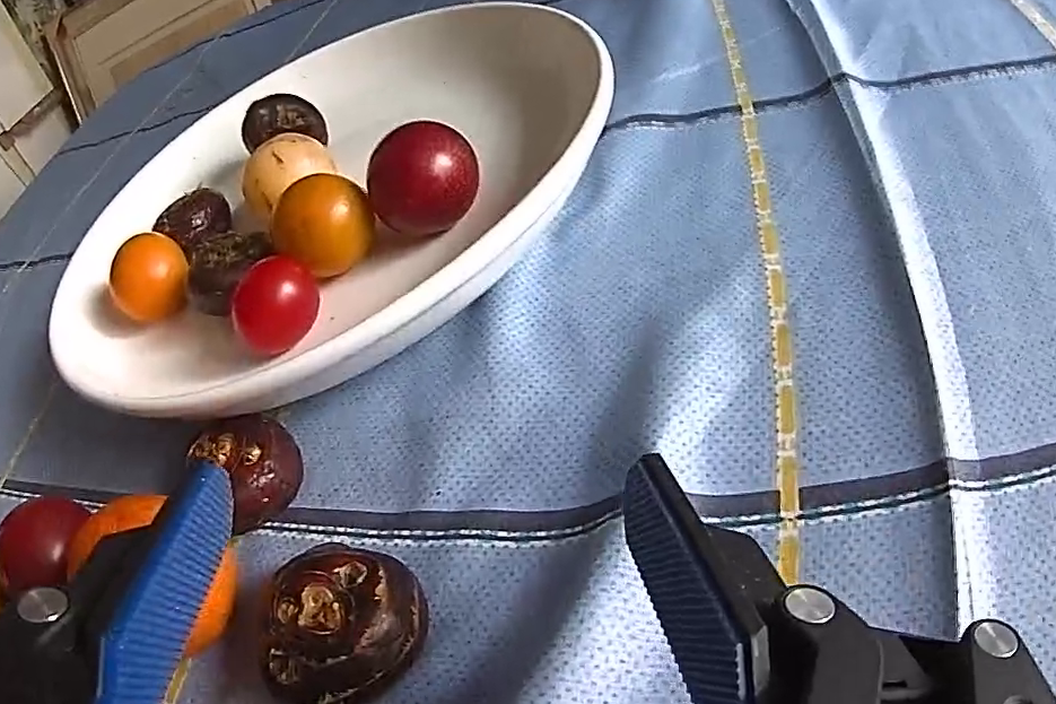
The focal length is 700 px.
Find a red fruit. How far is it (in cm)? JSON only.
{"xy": [422, 167], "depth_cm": 22.7}
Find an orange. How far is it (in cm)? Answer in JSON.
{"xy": [133, 504], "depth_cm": 16.5}
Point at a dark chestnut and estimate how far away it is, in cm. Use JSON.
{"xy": [347, 611], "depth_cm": 14.0}
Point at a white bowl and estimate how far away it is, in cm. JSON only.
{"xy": [523, 76], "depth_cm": 29.9}
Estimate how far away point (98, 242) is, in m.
0.32
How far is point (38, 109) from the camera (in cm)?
139.9
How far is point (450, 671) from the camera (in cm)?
14.0
